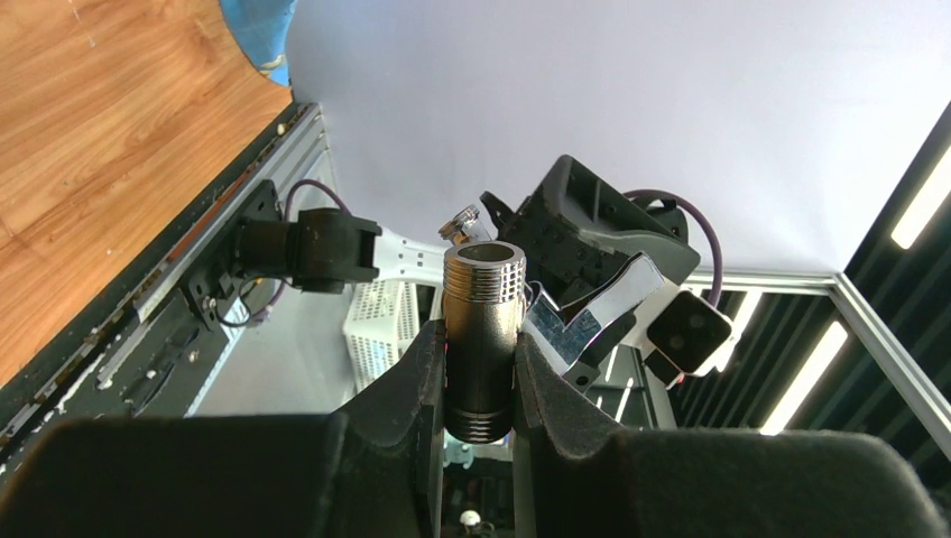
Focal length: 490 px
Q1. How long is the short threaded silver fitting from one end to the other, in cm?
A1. Around 5.1 cm long.

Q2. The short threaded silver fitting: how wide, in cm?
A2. Around 1.7 cm, I'd say.

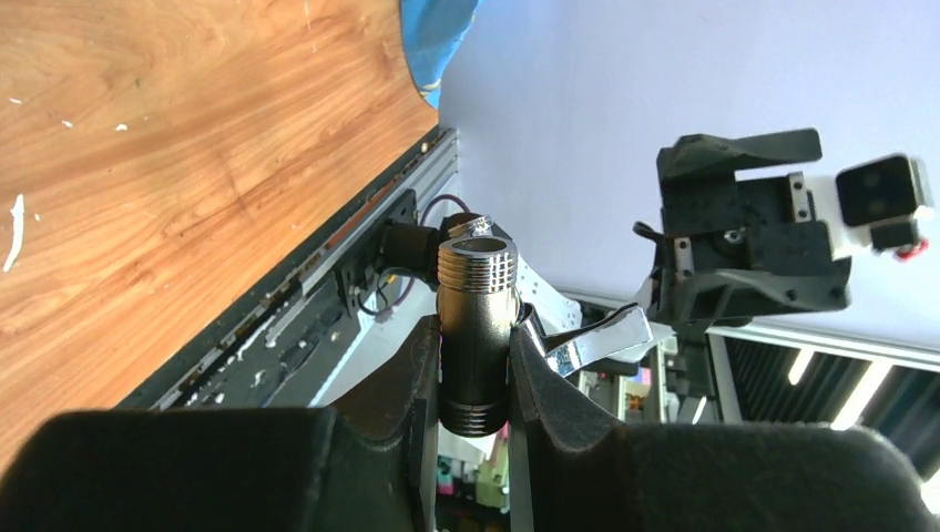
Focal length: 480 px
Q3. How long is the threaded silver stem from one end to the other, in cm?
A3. Around 5.3 cm long.

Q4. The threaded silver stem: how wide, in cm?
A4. Around 1.7 cm, I'd say.

